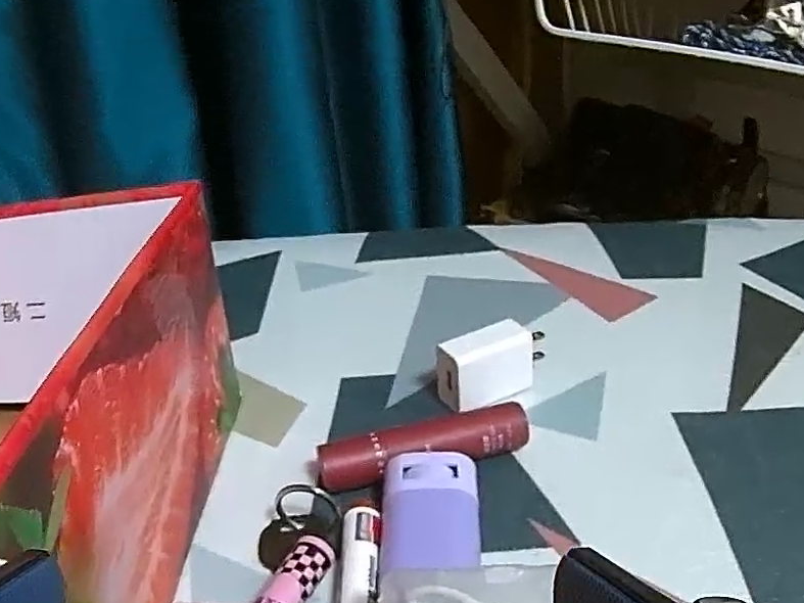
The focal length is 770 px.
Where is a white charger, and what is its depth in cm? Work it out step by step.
Location: (487, 366)
Opposite edges: (436, 382), (534, 351)
Size in pixels = √((534 - 436)² + (382 - 351)²) = 103 px
True size ≈ 5.8 cm
Depth = focal length · true size / size in pixels = 770 · 5.8 / 103 = 43.4 cm
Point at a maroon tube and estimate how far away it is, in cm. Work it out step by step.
Location: (422, 437)
Opposite edges: (312, 473), (528, 420)
Size in pixels = √((528 - 312)² + (473 - 420)²) = 222 px
True size ≈ 11.2 cm
Depth = focal length · true size / size in pixels = 770 · 11.2 / 222 = 38.8 cm
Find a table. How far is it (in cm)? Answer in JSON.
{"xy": [803, 457], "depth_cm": 34.2}
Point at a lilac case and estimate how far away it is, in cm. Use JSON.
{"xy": [429, 509], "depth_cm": 32.6}
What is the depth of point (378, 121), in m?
0.723
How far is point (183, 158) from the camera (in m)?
0.668
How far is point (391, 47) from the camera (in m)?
0.691
